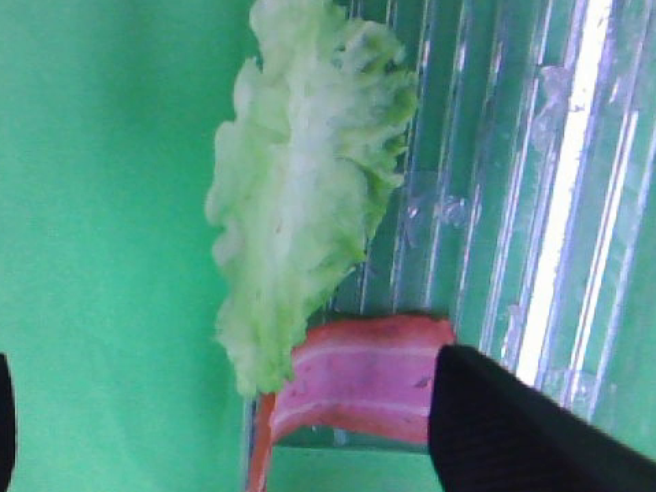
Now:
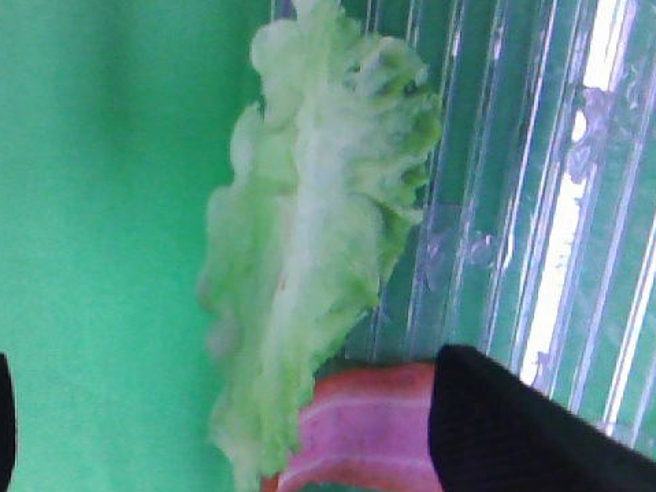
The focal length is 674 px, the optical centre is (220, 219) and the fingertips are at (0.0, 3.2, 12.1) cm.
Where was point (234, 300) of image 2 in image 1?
[237, 219]
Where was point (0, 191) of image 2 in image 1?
[27, 159]
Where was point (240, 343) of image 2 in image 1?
[242, 259]
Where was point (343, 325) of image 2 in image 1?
[332, 278]
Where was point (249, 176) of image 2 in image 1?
[250, 117]
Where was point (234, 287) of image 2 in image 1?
[238, 208]
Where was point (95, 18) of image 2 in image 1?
[115, 3]
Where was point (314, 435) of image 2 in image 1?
[306, 379]
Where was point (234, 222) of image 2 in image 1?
[237, 153]
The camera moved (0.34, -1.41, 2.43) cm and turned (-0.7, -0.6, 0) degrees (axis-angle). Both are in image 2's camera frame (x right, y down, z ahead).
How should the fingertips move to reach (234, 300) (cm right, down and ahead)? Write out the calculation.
Same point in image 1: (237, 219)
Lens distortion: small
Without the rotation = (237, 219) rotated by (0.7, 0.6, 0) degrees = (244, 211)
Parallax in y = 211 - 300 = -89 px
Pixels from centre = 211 - 219 = -8 px
Depth = (focal length · move down - pixels from centre · move ahead) / parallax = (674 · (-1.41) - (-8) · 2.43) / (-89) = (-950.34 - (-19.44)) / (-89) = -930.9 / (-89) = 10.5 cm
Right of the camera = (x - centre x) · depth / focal length = (234 - 220) · 10.5 / 674 = 0.2 cm
Down from the camera = (y - centre y) · depth / focal length = (300 - 219) · 10.5 / 674 = 1.3 cm
Offset = (right, down, depth) - fingertips = (0.2, 1.3, 10.5) - (0.0, 3.2, 12.1) = (0.2, -1.9, -1.6) cm
Is that point where the fingertips would close? no
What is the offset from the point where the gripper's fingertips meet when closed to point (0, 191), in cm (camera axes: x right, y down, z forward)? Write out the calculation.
Same point in image 1: (27, 159)
Lens distortion: small
Without the rotation = (27, 159) rotated by (0.7, 0.6, 0) degrees = (34, 151)
Parallax in y = 151 - 191 = -40 px
Pixels from centre = 151 - 219 = -68 px
Depth = (focal length · move down - pixels from centre · move ahead) / parallax = (674 · (-1.41) - (-68) · 2.43) / (-40) = (-950.34 - (-165.24)) / (-40) = -785.1 / (-40) = 19.6 cm
Right of the camera = (x - centre x) · depth / focal length = (0 - 220) · 19.6 / 674 = -6.4 cm
Down from the camera = (y - centre y) · depth / focal length = (191 - 219) · 19.6 / 674 = -0.8 cm
Offset = (right, down, depth) - fingertips = (-6.4, -0.8, 19.6) - (0.0, 3.2, 12.1) = (-6.4, -4.0, 7.5) cm
Is that point where the fingertips would close? no
